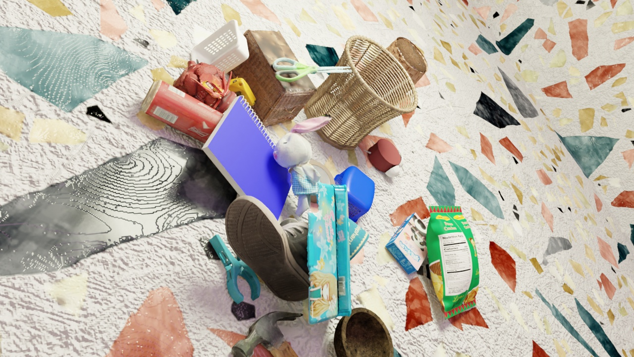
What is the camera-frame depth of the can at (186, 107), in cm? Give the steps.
Edge pixels: (147, 93), (213, 129)
Physical size parallel to the image plane ≈ 14.1 cm
Apparent size = sqrt((213 - 147)^2 + (129 - 93)^2) = 75 px
Focal length ≈ 450 px
Distance = focal length * physical size / apparent size = 450 * 14.1 / 75 = 84.6 cm
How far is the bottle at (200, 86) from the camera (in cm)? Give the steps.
Edge pixels: (183, 70), (234, 98)
Physical size parallel to the image plane ≈ 11.2 cm
Apparent size = sqrt((234 - 183)^2 + (98 - 70)^2) = 58 px
Distance = focal length * physical size / apparent size = 450 * 11.2 / 58 = 86.9 cm
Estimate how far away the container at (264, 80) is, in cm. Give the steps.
Edge pixels: (245, 32), (297, 114)
Physical size parallel to the image plane ≈ 22.0 cm
Apparent size = sqrt((297 - 245)^2 + (114 - 32)^2) = 97 px
Distance = focal length * physical size / apparent size = 450 * 22.0 / 97 = 102.1 cm
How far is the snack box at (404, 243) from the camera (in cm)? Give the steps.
Edge pixels: (398, 228), (424, 261)
Physical size parallel to the image plane ≈ 10.0 cm
Apparent size = sqrt((424 - 398)^2 + (261 - 228)^2) = 42 px
Distance = focal length * physical size / apparent size = 450 * 10.0 / 42 = 107.1 cm
